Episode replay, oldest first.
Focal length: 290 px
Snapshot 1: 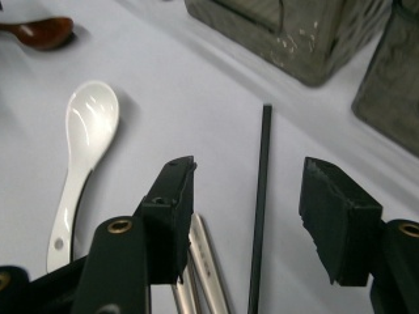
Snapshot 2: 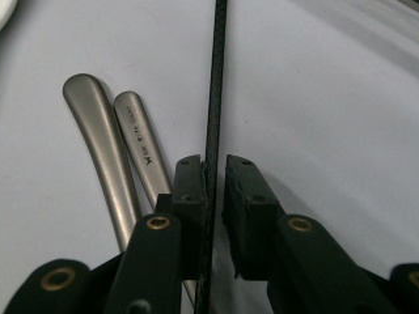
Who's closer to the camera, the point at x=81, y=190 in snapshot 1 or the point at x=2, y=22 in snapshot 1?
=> The point at x=81, y=190 in snapshot 1.
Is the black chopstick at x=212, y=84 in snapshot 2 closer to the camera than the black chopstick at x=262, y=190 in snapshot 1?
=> Yes.
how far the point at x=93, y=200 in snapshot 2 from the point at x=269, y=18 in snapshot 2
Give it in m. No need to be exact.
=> 0.12 m.
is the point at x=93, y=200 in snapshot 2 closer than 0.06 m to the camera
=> No.
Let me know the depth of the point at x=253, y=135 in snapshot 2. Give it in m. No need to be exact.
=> 0.12 m.
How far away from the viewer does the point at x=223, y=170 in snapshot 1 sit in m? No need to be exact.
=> 0.18 m.
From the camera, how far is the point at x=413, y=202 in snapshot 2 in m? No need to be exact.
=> 0.11 m.
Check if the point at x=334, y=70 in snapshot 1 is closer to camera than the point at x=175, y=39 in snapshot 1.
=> Yes.
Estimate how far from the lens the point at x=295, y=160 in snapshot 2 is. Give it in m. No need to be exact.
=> 0.12 m.
